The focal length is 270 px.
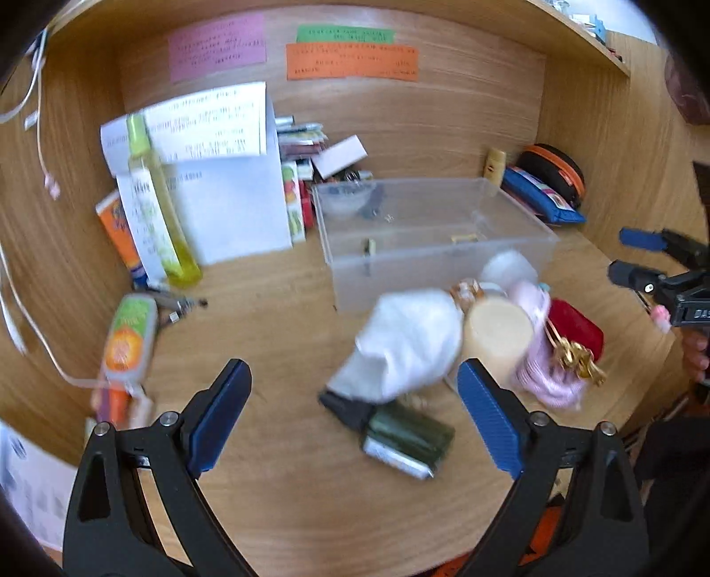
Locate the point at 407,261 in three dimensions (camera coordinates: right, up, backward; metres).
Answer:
(0.044, 0.022, -0.225)

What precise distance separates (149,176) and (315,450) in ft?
0.950

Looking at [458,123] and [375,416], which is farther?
[458,123]

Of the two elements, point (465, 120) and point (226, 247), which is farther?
point (465, 120)

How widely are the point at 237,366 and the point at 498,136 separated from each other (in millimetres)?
594

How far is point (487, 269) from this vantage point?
250mm

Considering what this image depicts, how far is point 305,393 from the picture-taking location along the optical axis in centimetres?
20.5

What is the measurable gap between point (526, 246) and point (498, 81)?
15.03 inches

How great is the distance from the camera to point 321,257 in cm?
33.5

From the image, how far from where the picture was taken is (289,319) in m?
0.262

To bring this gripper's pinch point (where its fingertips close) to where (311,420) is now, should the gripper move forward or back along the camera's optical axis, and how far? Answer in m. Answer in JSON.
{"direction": "forward", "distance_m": 0.058}

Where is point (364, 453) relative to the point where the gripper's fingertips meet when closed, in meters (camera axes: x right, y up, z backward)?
(0.007, -0.084, -0.038)

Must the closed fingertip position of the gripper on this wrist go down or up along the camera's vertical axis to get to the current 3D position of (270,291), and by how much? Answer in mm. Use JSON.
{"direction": "up", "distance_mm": 30}

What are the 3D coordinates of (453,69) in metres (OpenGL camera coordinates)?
(0.170, 0.376, -0.337)

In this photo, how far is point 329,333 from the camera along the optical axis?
25.0 centimetres

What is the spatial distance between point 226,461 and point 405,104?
51.7cm

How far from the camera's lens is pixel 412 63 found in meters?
0.322

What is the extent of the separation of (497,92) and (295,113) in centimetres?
38.6

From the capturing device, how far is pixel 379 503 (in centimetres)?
14.0

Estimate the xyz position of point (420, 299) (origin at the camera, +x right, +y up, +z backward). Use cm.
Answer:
(4.1, -0.8, -17.0)

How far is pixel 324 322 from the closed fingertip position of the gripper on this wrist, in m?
0.133

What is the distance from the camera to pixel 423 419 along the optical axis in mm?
156

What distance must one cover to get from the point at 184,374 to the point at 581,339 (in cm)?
36.3

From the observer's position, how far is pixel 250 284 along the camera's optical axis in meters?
0.299

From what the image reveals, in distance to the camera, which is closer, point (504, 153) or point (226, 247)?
point (226, 247)

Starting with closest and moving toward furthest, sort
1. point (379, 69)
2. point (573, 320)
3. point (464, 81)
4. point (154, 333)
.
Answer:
point (573, 320) < point (154, 333) < point (379, 69) < point (464, 81)

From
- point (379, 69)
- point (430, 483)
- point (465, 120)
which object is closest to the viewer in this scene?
point (430, 483)
